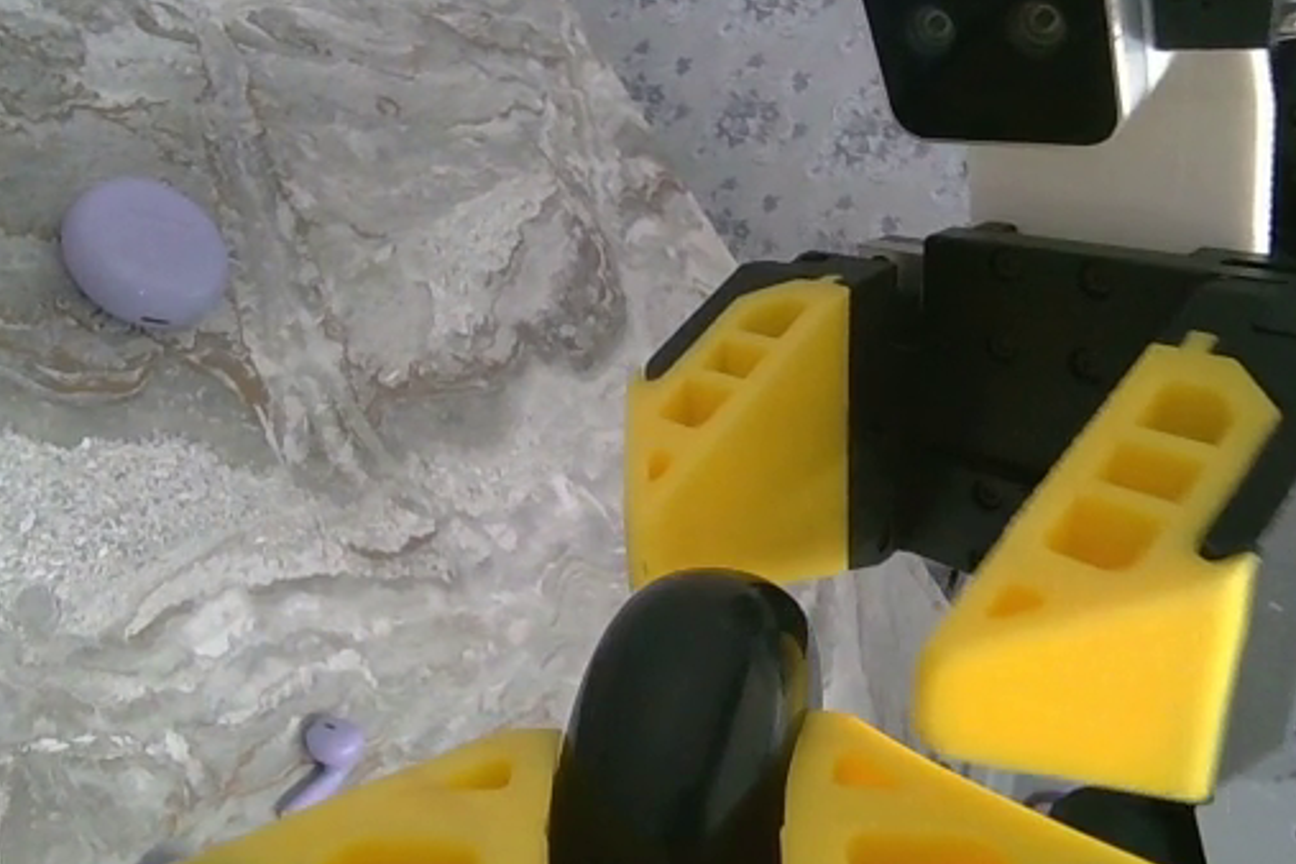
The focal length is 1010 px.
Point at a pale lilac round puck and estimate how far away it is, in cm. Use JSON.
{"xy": [141, 251], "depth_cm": 30.6}
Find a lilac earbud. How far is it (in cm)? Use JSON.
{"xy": [336, 745], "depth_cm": 29.7}
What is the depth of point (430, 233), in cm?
44.6
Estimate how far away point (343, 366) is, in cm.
37.4
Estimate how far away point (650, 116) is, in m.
0.741
